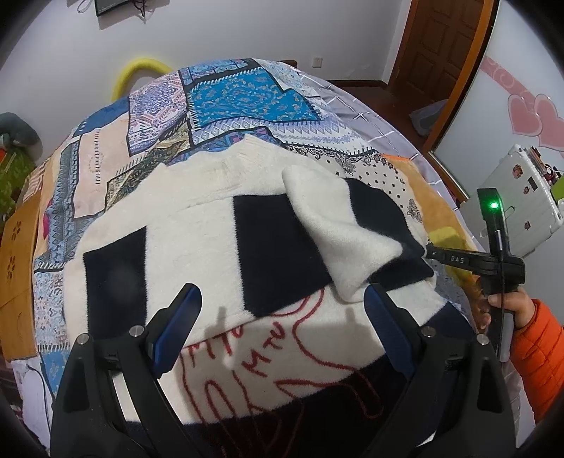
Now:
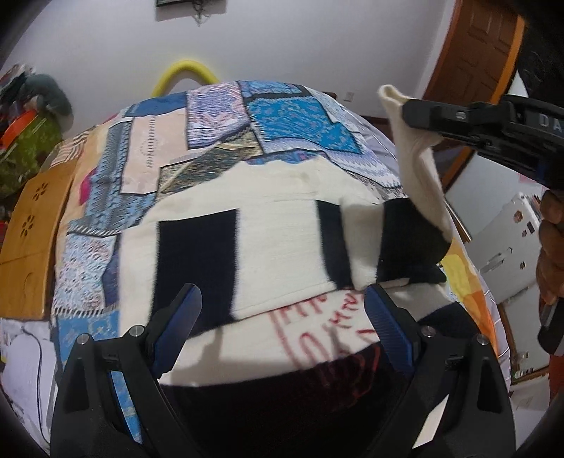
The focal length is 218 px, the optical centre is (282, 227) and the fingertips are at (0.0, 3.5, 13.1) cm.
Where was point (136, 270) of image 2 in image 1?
[74, 307]
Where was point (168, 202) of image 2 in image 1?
[93, 229]
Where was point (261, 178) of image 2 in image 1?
[176, 180]
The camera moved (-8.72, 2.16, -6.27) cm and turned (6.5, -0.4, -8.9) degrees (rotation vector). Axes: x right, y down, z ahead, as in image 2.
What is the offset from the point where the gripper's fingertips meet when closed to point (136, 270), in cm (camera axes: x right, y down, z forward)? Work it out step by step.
Same point in image 1: (74, 307)
Lens distortion: too large to triangulate
Depth by eye: about 20.7 cm
Right of the camera: about -16.9 cm
Down from the camera: about 5.0 cm
From the fingertips = (right, down, depth) - fingertips = (-16.9, 5.0, 20.7) - (0.0, 3.5, 13.1) = (-16.9, 1.5, 7.6) cm
Between the fingers? no
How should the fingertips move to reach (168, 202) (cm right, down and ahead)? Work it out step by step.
Same point in image 1: (93, 229)
Lens distortion: too large to triangulate
Depth by eye: about 26.5 cm
Right of the camera: about -15.4 cm
Down from the camera: about -3.4 cm
From the fingertips = (right, down, depth) - fingertips = (-15.4, -3.4, 26.5) - (0.0, 3.5, 13.1) = (-15.4, -6.9, 13.4) cm
Between the fingers? no
